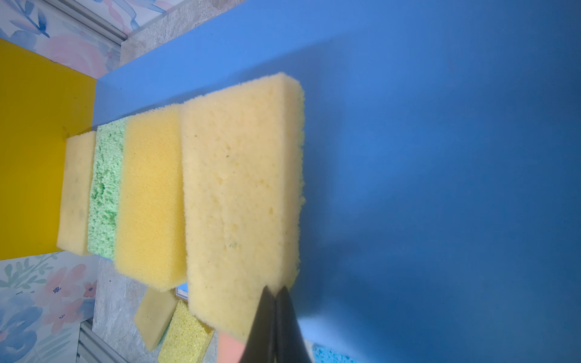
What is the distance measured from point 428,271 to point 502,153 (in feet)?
0.166

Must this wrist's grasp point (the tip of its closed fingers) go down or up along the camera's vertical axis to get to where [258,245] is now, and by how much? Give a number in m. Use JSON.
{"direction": "up", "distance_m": 0.024}

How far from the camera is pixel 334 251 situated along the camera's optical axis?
0.103 meters

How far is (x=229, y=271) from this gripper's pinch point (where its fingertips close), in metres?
0.024

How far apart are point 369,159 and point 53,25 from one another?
2.469ft

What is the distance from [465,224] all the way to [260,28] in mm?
151

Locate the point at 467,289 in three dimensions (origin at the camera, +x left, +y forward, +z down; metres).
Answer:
(-0.074, 0.078, 0.039)

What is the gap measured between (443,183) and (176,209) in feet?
0.457

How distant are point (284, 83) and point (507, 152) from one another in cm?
8.9

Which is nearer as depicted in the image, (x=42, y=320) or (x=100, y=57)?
(x=42, y=320)

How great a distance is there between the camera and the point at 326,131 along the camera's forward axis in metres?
0.110

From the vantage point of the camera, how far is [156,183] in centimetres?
13.6

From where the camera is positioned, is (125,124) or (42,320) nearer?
(125,124)

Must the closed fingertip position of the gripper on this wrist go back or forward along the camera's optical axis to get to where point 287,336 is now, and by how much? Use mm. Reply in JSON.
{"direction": "back", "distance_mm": 31}

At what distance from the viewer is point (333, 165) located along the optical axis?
10.7 cm

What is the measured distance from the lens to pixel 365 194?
0.322 ft

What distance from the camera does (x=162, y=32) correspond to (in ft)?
1.497

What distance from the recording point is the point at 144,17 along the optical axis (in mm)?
511

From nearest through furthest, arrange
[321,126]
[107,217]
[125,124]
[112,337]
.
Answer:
1. [321,126]
2. [125,124]
3. [107,217]
4. [112,337]

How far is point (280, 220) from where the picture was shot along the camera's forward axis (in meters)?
0.087

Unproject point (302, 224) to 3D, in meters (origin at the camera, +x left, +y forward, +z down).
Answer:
(-0.015, 0.113, 0.022)

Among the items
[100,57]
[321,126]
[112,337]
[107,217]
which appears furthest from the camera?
[100,57]

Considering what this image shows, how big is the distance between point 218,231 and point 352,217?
6.7 centimetres

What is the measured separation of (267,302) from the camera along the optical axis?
0.080 metres

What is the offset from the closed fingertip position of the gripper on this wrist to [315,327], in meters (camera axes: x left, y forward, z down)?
(-0.022, 0.009, 0.019)

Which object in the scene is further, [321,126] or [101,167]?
[101,167]

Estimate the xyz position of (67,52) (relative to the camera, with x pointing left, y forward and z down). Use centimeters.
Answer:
(50.6, 49.5, -29.5)
